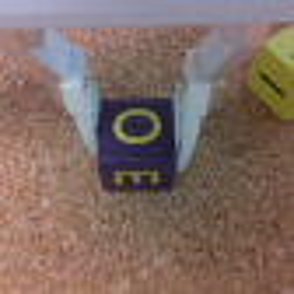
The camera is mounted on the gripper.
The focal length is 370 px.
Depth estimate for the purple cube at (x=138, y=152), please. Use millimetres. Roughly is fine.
164 mm.
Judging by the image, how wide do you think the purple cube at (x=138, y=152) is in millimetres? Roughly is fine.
33 mm.
